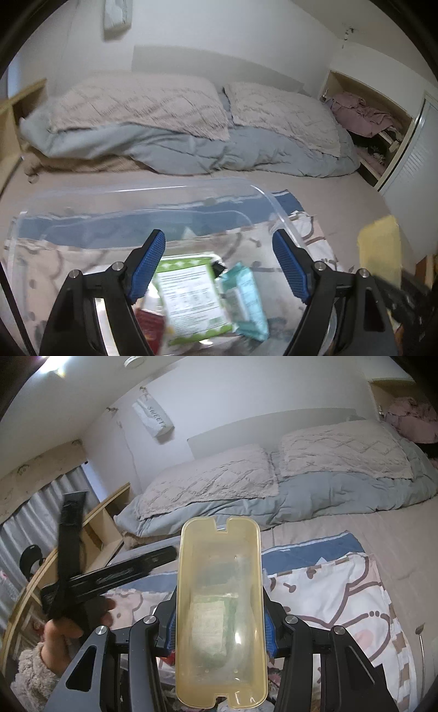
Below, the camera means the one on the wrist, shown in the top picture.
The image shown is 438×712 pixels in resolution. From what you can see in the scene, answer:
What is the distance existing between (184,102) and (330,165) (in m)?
0.749

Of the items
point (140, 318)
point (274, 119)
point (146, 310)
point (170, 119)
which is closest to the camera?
point (140, 318)

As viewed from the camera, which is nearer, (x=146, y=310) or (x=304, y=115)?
(x=146, y=310)

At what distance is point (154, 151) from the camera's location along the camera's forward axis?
1.601 ft

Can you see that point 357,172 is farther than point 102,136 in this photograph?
Yes

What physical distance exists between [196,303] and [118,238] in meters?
0.219

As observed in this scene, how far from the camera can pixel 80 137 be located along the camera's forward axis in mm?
368

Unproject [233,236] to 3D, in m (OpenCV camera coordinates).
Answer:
(0.038, 0.113, 0.381)

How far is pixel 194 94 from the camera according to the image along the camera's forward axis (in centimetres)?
51.4

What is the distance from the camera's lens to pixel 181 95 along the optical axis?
0.494m

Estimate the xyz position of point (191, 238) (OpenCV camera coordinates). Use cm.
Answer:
(-5.7, 11.4, 36.1)

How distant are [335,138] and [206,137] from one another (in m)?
0.740

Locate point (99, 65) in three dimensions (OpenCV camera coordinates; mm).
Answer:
(-591, -617, 521)

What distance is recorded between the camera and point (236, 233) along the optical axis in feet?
1.264

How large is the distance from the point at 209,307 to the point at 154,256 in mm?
201

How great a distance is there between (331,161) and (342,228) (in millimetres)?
399

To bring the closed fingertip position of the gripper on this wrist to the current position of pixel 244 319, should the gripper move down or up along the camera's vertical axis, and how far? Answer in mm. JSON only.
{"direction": "down", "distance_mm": 182}

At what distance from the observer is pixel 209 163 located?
559 mm

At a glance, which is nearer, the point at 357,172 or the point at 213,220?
the point at 213,220

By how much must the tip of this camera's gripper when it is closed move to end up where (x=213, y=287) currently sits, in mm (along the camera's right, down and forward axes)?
(-6, 136, 121)

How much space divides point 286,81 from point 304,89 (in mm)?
211

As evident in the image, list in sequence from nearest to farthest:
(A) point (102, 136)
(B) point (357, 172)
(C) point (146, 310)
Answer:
(C) point (146, 310) → (A) point (102, 136) → (B) point (357, 172)

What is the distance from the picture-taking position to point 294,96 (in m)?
0.755

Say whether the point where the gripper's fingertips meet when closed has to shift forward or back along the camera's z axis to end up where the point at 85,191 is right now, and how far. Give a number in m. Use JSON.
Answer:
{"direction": "forward", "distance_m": 0.029}

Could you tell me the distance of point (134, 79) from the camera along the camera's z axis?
491 millimetres

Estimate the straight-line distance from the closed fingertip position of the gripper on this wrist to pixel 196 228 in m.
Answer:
0.264

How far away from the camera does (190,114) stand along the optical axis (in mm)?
504
